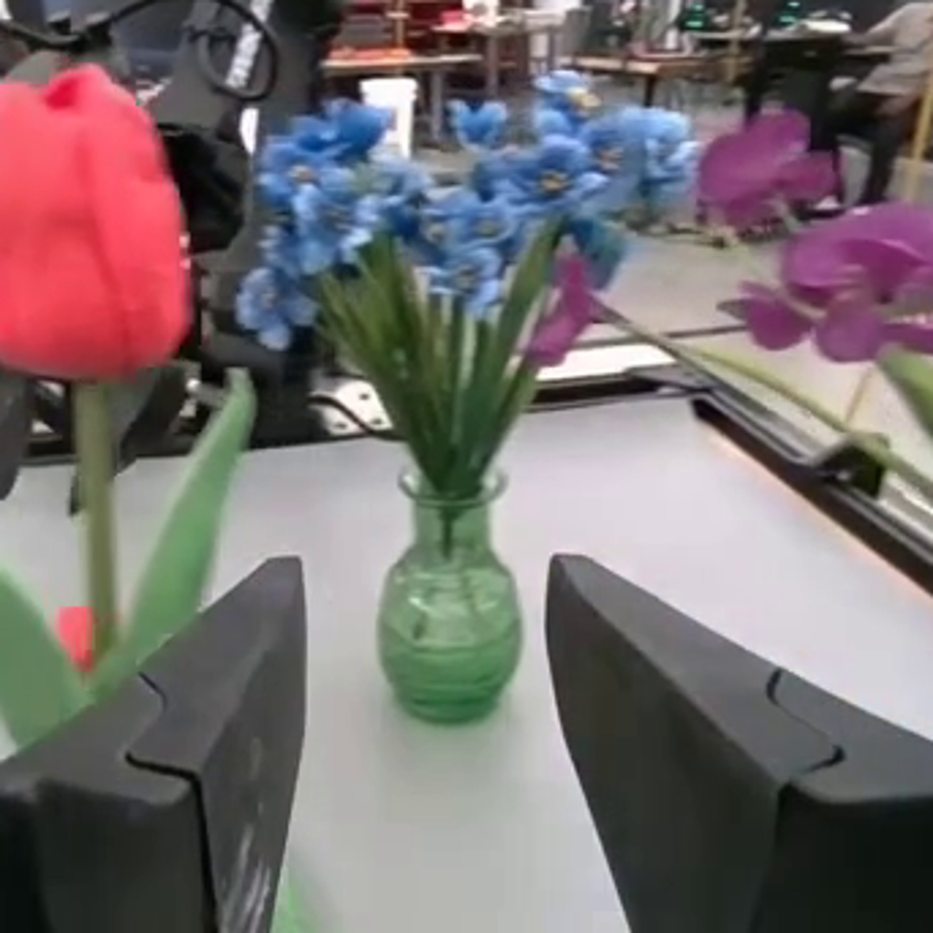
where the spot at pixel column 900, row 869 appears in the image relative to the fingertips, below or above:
below
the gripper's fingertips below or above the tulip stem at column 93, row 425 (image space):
below
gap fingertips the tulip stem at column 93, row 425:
6.4 centimeters
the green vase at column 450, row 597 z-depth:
42.5 centimeters
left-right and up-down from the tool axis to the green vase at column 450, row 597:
right 4.1 centimeters and down 16.0 centimeters
